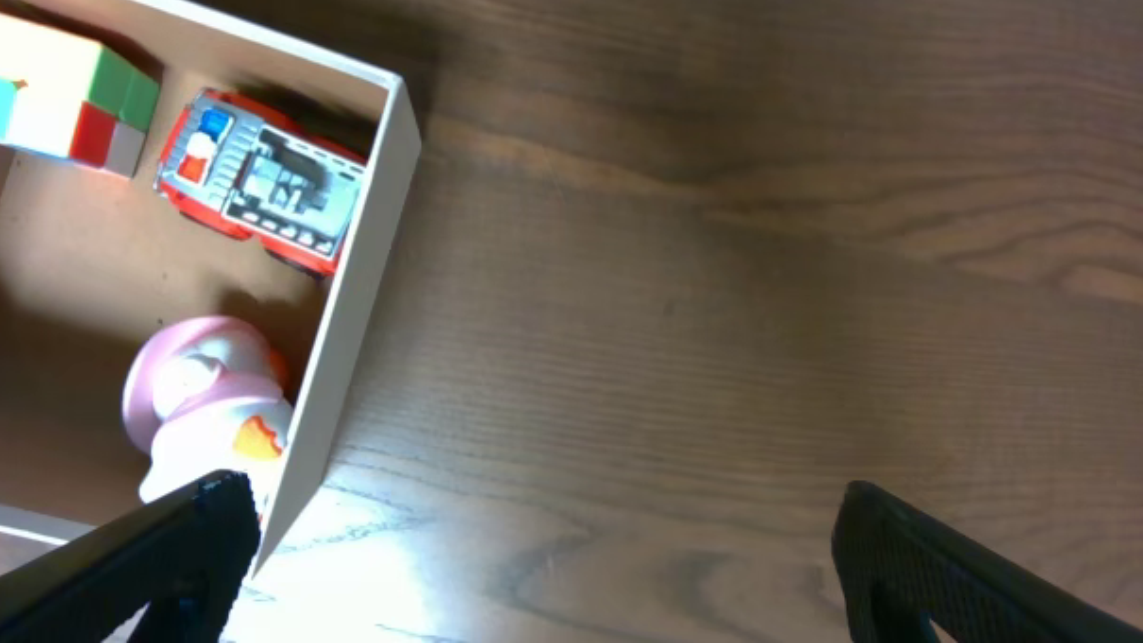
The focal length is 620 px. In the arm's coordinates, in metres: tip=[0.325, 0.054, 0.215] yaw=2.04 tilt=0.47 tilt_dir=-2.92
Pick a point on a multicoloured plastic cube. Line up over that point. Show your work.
Multicoloured plastic cube: at (48, 95)
Going straight down, the gripper lands at: (483, 380)
Gap right in the picture ≈ -0.177 m
Gap up in the picture ≈ 0.119 m
Picture right, in the arm's axes = (cos(yaw), sin(yaw)) = (cos(2.04), sin(2.04)) = (-0.452, 0.892)
Picture up, in the arm's axes = (-sin(yaw), cos(yaw)) = (-0.892, -0.452)
Move = gap right · picture right + gap up · picture up = -0.177 · (-0.452, 0.892) + 0.119 · (-0.892, -0.452) = (-0.026, -0.212) m
Goal = tip + move = (0.325, 0.054) + (-0.026, -0.212) = (0.299, -0.158) m
Distance to move = √((-0.026)² + (-0.212)²) = 0.214 m
Already lined up (within 0.02 m)? 0.214 ≥ 0.02, so no
